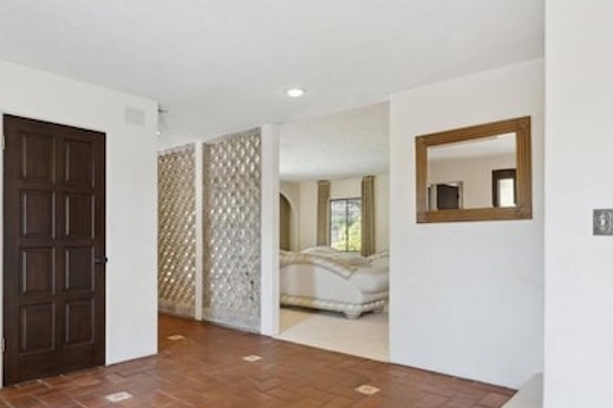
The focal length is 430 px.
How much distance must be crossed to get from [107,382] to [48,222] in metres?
1.24

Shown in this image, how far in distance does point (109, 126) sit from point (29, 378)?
199 centimetres

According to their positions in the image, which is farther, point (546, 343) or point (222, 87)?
point (222, 87)

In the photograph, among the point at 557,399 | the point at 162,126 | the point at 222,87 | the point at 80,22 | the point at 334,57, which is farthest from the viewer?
the point at 162,126

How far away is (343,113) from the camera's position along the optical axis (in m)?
4.70

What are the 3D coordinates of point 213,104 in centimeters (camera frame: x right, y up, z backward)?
(-84, 87, -395)

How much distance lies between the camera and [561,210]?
175cm

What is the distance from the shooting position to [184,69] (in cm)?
311

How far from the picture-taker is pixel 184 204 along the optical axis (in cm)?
569

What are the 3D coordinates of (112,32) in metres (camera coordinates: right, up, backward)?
(-1.11, 0.96, -2.57)

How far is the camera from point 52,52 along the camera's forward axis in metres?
2.85

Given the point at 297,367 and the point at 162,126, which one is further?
the point at 162,126

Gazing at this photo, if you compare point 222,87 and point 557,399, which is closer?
point 557,399

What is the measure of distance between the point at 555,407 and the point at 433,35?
2.06 metres

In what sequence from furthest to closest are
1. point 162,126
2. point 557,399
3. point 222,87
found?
point 162,126 > point 222,87 > point 557,399

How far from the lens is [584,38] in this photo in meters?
1.76

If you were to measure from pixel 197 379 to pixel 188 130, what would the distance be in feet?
9.56

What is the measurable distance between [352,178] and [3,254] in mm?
7562

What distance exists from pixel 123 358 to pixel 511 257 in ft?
10.3

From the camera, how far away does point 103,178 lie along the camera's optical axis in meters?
3.45

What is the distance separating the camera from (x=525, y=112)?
294 centimetres

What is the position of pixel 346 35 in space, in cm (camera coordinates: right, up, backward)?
(23, 97, -261)

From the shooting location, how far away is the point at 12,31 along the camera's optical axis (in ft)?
8.40
